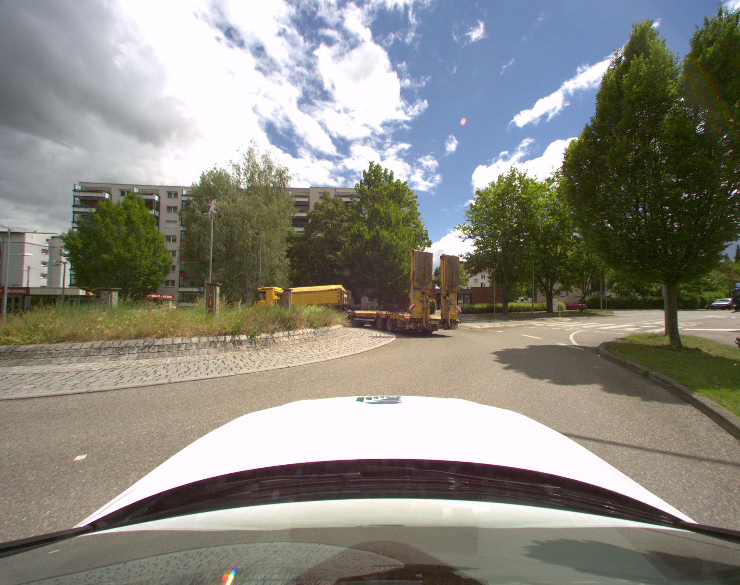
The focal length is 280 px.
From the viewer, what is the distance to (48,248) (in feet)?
210

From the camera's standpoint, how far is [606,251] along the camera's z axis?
8884 millimetres

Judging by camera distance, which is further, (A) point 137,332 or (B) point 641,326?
(B) point 641,326

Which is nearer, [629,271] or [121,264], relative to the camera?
[629,271]

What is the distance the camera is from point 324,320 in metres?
10.0

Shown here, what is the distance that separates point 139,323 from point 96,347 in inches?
36.0

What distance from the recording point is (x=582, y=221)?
10002 millimetres

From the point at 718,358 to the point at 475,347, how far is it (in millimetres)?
5433

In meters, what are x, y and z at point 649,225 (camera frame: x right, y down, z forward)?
(7.42, -1.74, 7.48)

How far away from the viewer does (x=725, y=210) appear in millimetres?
7107

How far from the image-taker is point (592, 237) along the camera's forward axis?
30.9ft

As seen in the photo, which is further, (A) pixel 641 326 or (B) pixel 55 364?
(A) pixel 641 326

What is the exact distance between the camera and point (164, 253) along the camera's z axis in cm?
2349

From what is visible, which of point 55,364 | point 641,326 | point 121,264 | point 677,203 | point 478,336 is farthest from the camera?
point 121,264

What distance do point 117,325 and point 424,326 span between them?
9.38m

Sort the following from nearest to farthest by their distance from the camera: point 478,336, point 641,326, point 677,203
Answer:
point 677,203 → point 478,336 → point 641,326

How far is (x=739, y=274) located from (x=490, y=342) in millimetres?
86342

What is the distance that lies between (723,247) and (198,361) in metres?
13.6

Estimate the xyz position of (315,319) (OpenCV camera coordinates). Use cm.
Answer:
(-207, 97, 957)

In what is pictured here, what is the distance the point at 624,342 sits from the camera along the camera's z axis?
9.27m

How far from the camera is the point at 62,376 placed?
191 inches

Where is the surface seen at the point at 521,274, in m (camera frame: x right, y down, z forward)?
(15.44, -1.70, 29.27)

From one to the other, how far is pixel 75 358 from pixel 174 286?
5497cm
